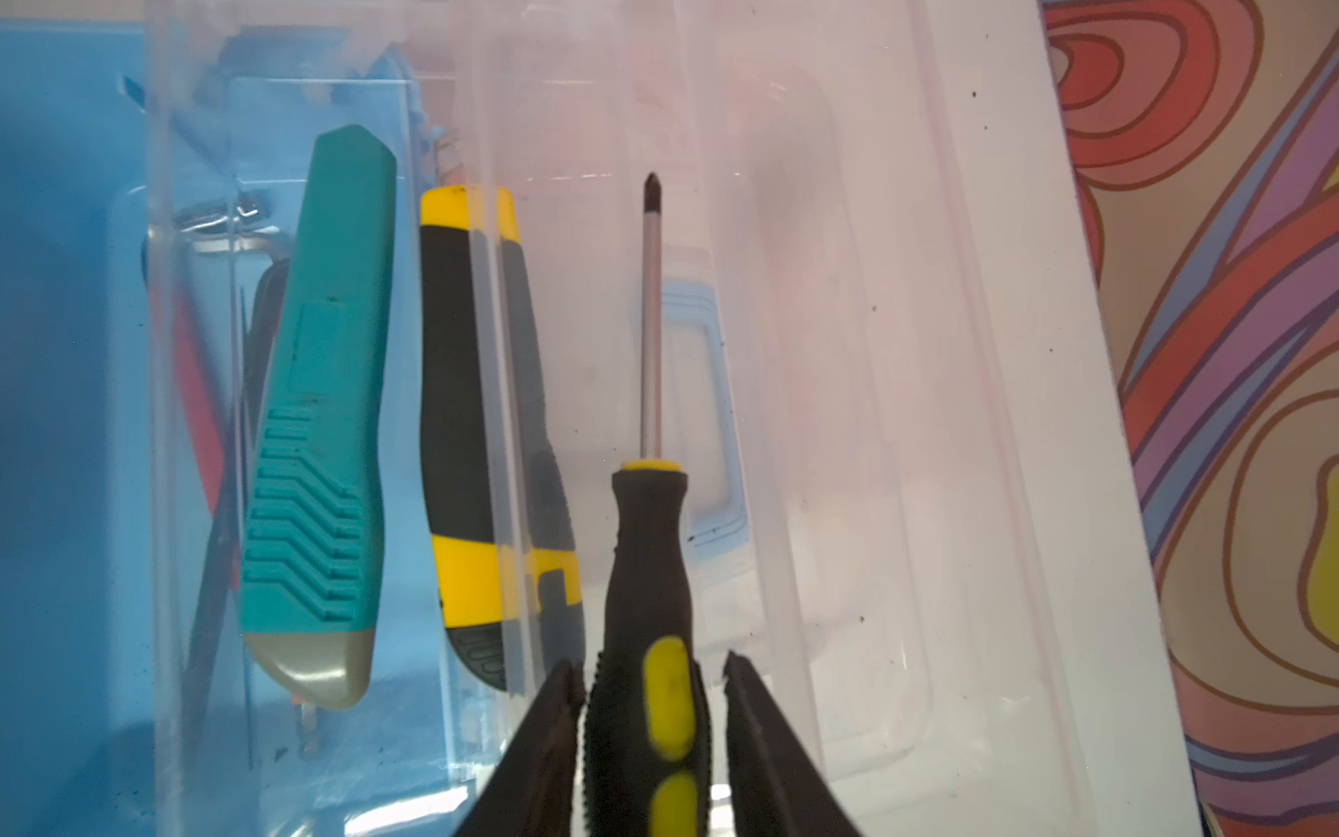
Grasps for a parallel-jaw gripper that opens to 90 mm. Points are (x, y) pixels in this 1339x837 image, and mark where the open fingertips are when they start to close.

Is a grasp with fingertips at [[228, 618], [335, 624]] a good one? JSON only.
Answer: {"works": false, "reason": "misses"}

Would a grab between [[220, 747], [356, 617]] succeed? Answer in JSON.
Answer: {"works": false, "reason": "misses"}

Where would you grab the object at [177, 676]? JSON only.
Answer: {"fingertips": [[135, 672], [246, 686]]}

